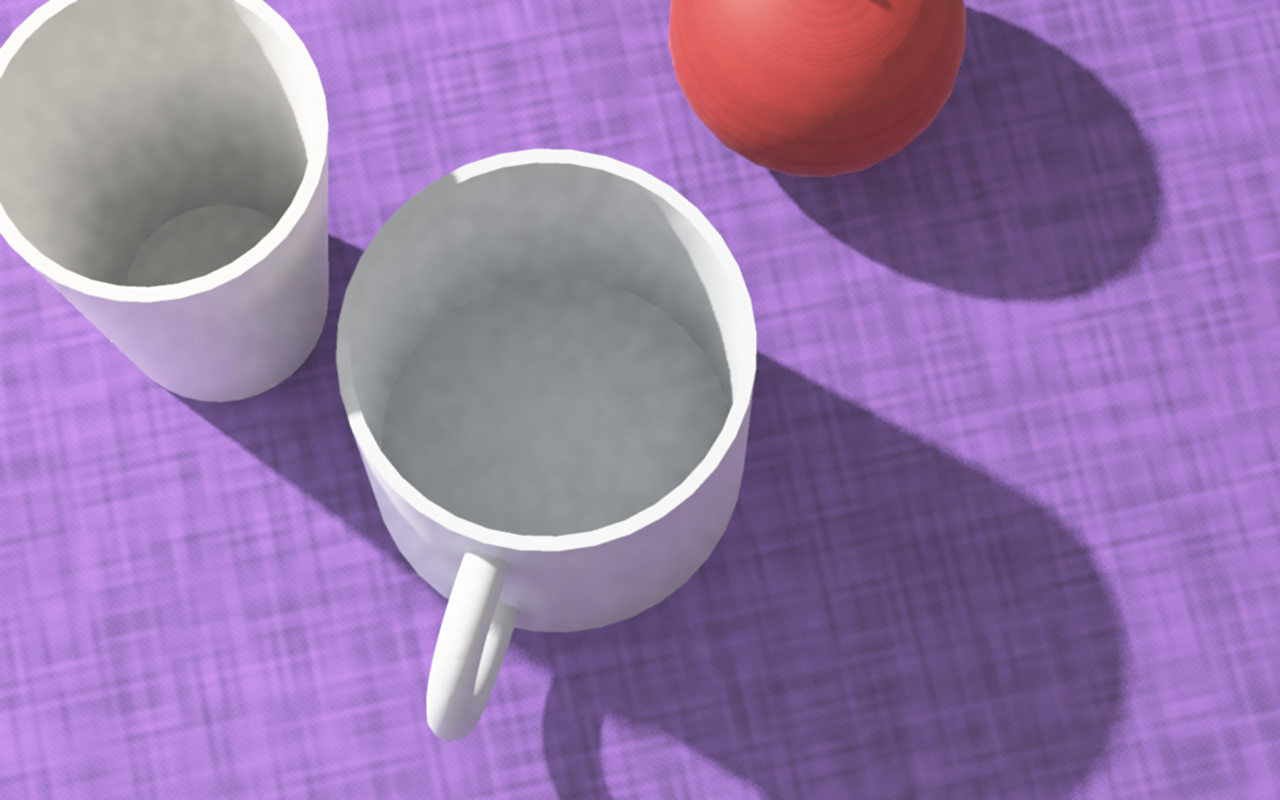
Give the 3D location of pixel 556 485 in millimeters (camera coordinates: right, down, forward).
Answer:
(-20, 20, 734)

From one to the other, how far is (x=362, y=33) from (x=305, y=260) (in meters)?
0.117

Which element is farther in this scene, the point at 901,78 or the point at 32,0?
the point at 32,0

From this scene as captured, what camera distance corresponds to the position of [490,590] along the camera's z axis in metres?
0.656

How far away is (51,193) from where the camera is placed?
688mm

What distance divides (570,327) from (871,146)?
0.284 ft

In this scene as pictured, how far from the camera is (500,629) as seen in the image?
704mm

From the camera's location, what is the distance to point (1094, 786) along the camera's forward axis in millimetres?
718

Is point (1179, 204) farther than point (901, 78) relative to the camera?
Yes

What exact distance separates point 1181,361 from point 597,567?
0.551 feet

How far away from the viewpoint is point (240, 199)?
750mm

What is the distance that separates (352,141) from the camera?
30.04 inches

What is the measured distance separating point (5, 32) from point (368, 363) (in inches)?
5.89

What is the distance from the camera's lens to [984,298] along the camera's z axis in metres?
0.751

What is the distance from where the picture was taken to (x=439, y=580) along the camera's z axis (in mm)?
714

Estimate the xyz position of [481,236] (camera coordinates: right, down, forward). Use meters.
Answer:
(-0.037, -0.038, 0.709)
